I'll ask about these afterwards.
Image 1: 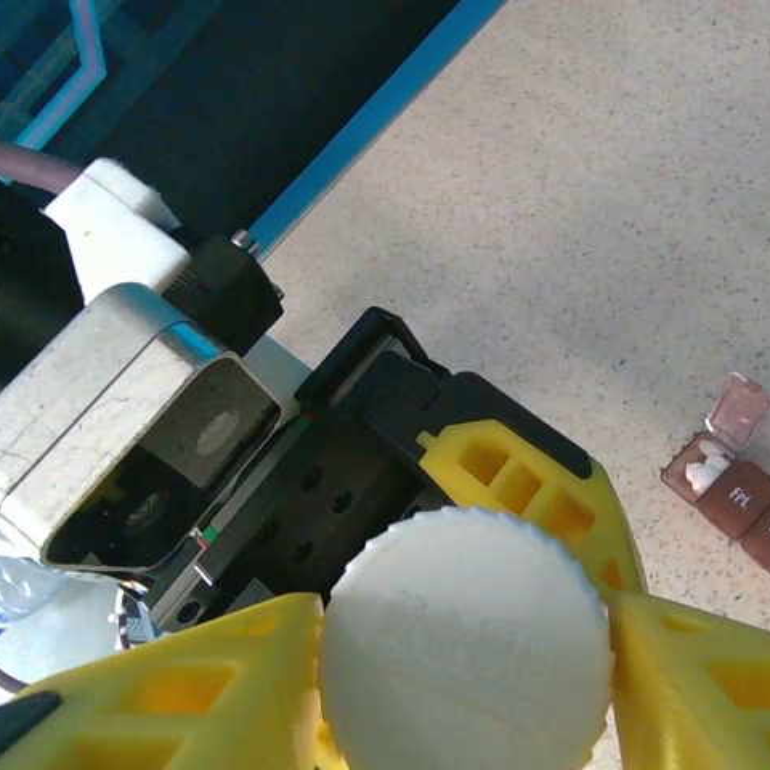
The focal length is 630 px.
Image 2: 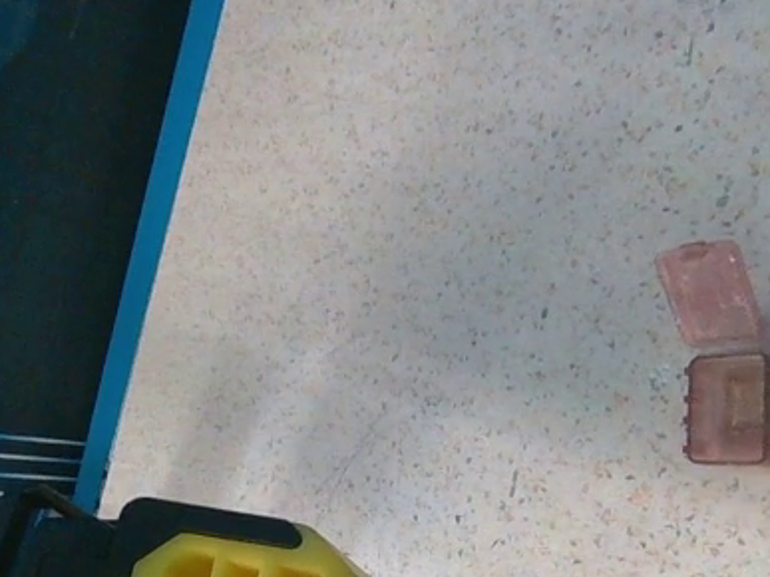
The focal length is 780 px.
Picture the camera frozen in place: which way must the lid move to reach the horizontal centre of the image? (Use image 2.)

left

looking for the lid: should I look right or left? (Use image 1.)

right

